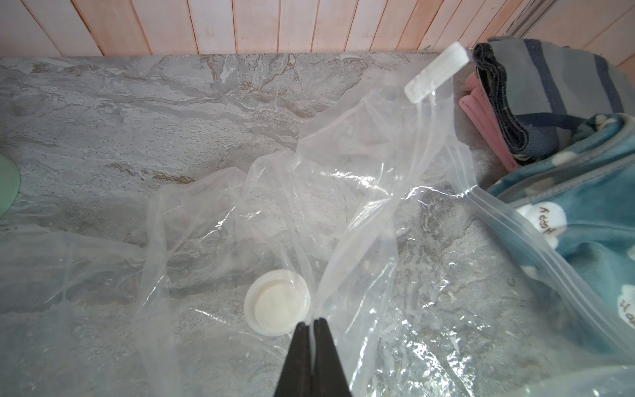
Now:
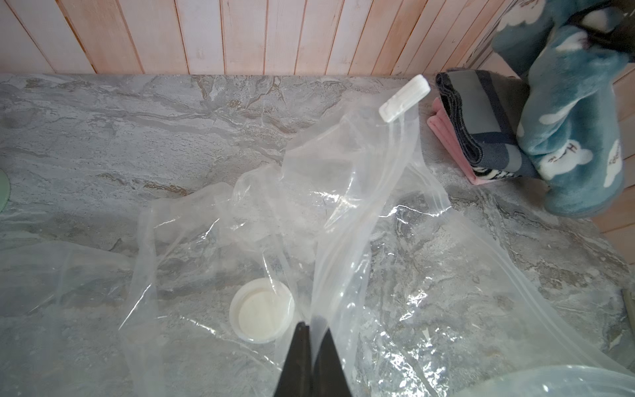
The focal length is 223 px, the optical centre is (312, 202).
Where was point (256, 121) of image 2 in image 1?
[270, 105]
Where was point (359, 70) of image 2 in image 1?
[383, 45]
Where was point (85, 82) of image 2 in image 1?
[91, 66]
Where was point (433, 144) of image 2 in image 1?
[465, 128]
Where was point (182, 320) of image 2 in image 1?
[194, 319]
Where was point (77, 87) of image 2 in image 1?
[84, 70]
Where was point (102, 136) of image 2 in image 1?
[110, 123]
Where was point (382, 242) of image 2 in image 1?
[406, 239]
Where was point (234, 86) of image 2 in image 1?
[246, 66]
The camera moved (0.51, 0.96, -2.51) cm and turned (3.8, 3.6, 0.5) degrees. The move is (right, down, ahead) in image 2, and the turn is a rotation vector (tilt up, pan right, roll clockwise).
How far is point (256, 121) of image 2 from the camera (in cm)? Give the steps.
Match in image 1: (270, 105)
Lens distortion: small
Corrected for the turn = (270, 105) rotated by (-3.8, -3.6, -0.5) degrees = (256, 121)
Disparity in x = 256 − 256 = 0 px, too small to triangulate
Depth ≈ 36.7 cm
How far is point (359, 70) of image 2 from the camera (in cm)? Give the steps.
Match in image 1: (383, 45)
Lens distortion: small, but non-square pixels can throw off triangulation
Depth ≈ 53.0 cm
